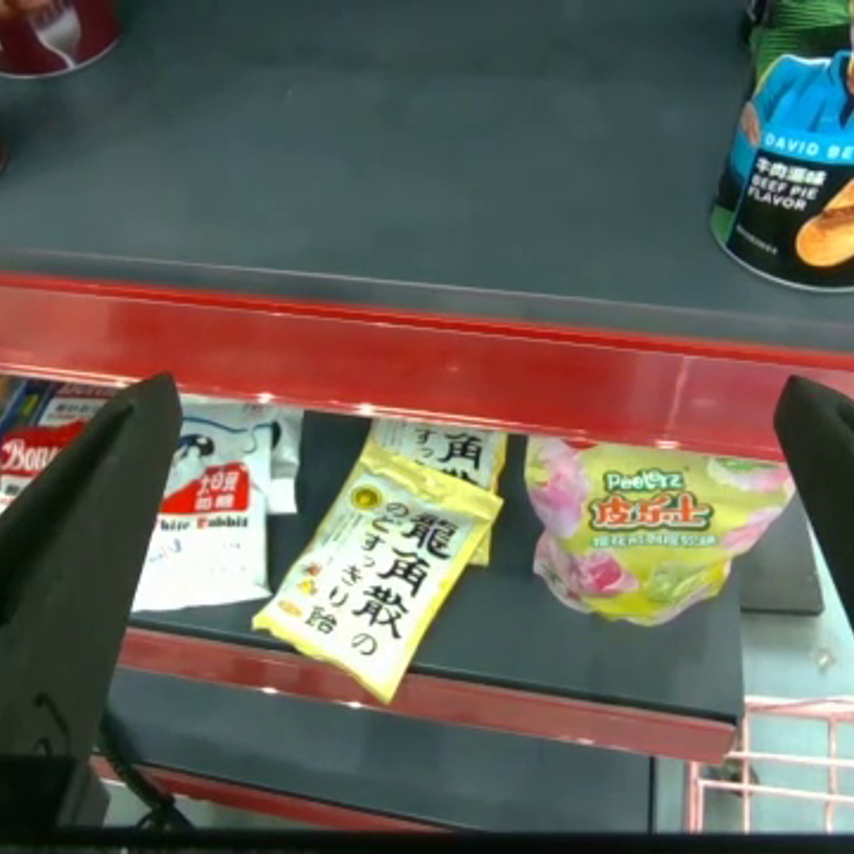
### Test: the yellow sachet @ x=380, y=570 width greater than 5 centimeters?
Yes

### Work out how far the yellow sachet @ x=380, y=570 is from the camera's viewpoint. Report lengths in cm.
Approx. 65.4 centimeters

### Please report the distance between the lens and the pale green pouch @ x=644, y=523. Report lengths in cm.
Approx. 54.4 centimeters

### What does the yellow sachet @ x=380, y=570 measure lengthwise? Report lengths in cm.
Approx. 18.5 centimeters

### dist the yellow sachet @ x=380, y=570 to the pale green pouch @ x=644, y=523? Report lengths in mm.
Approx. 225 millimeters

